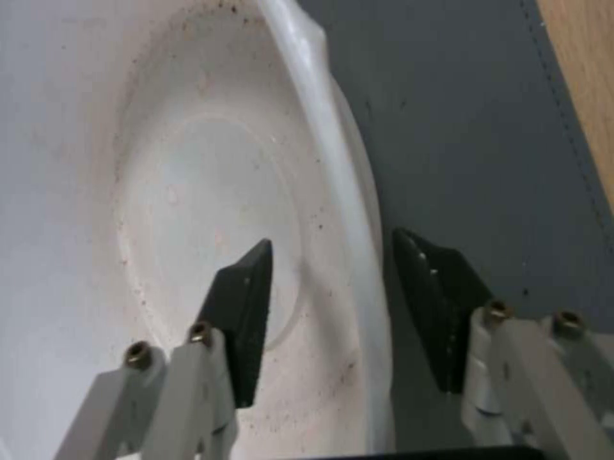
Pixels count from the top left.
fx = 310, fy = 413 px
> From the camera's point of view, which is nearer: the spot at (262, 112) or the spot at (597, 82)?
the spot at (597, 82)
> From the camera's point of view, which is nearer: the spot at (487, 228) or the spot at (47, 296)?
the spot at (487, 228)
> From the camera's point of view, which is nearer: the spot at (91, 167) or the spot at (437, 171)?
the spot at (437, 171)
